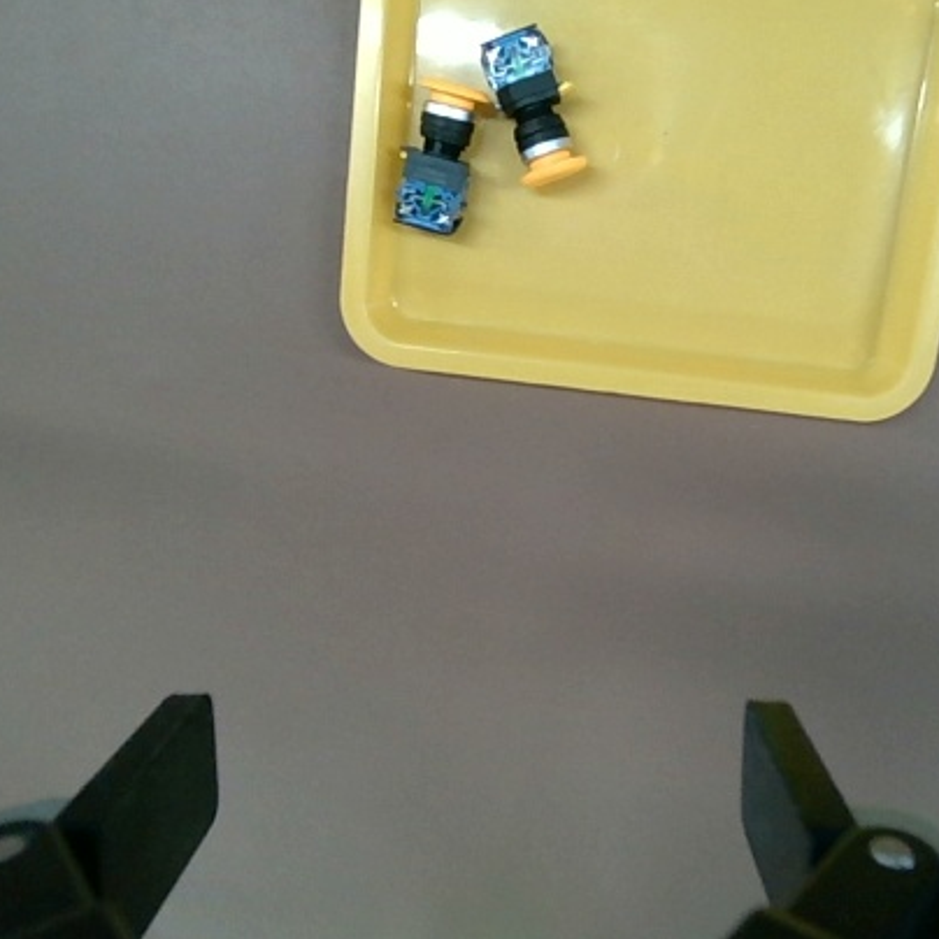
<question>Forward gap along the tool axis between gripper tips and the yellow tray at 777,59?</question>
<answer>about 358 mm</answer>
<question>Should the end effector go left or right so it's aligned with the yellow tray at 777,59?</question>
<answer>right</answer>
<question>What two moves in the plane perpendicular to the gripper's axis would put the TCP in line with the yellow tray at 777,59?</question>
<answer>right by 142 mm; up by 205 mm</answer>
